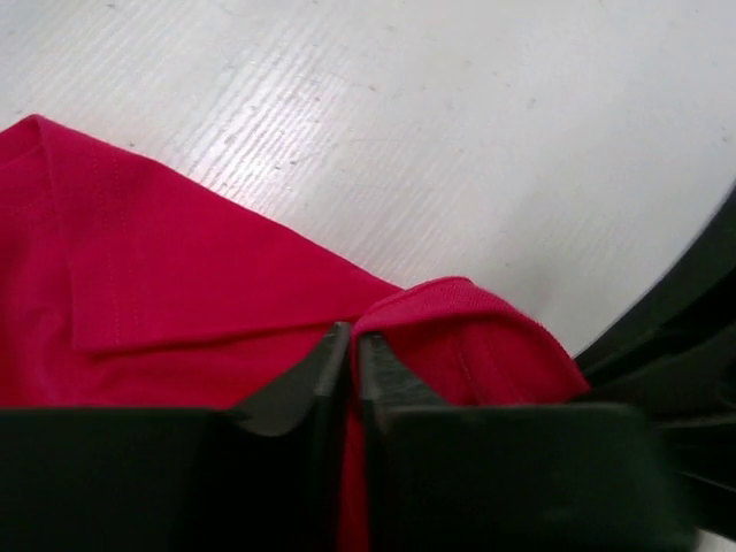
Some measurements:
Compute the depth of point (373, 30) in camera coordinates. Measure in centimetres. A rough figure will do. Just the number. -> 21
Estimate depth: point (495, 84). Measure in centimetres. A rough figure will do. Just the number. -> 21
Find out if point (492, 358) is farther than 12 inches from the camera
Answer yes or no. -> no
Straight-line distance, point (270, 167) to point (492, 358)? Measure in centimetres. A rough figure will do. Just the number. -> 12
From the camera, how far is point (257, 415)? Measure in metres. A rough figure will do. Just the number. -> 0.07
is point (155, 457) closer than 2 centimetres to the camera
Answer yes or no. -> no
